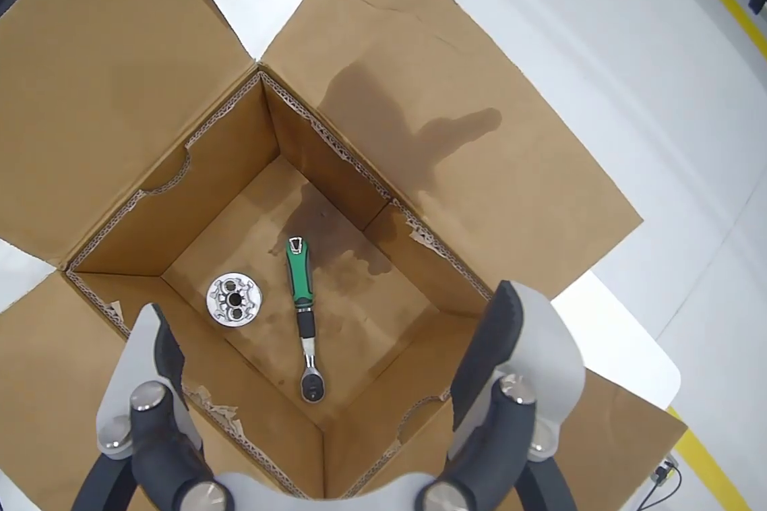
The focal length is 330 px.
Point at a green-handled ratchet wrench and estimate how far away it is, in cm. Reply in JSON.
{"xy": [296, 247], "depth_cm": 38.3}
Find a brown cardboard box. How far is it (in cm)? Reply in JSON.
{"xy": [123, 141], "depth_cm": 23.1}
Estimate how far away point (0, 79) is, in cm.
17.9
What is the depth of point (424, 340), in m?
0.388
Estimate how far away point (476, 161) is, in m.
0.238
